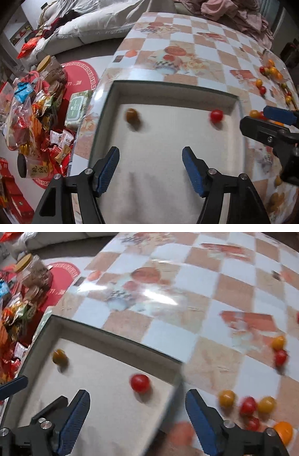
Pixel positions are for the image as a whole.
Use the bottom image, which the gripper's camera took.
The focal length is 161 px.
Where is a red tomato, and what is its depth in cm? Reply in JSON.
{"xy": [139, 383], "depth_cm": 17.2}
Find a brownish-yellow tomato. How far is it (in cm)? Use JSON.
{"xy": [60, 356], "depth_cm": 21.4}
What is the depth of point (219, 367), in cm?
17.5
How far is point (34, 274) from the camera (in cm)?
54.0
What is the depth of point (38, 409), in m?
0.203
